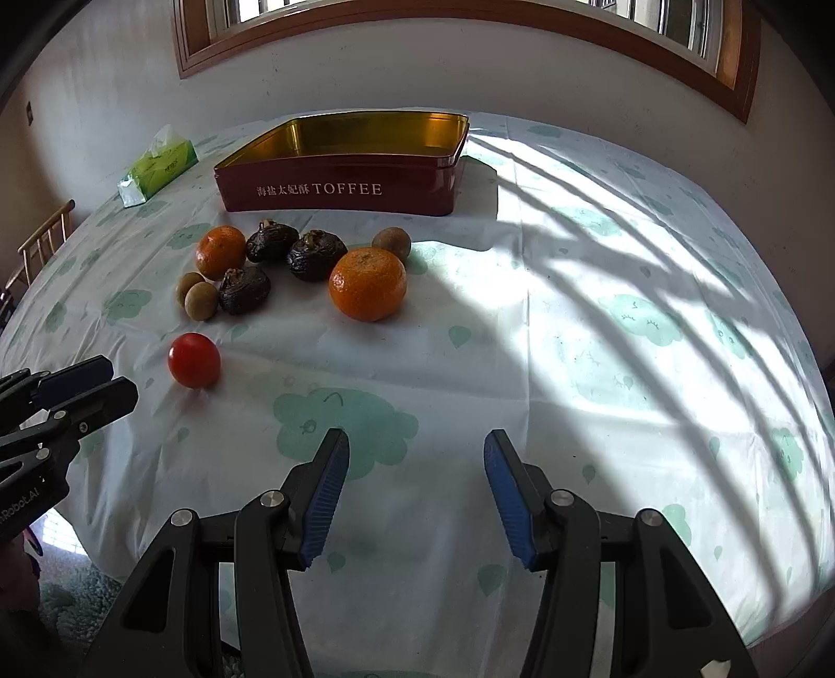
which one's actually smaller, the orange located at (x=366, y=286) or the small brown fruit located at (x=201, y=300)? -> The small brown fruit.
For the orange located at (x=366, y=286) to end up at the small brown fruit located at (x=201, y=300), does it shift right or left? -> Left.
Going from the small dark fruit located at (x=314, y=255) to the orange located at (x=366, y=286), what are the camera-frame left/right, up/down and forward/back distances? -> Right by 3.6cm / down by 2.6cm / back by 2.5cm.
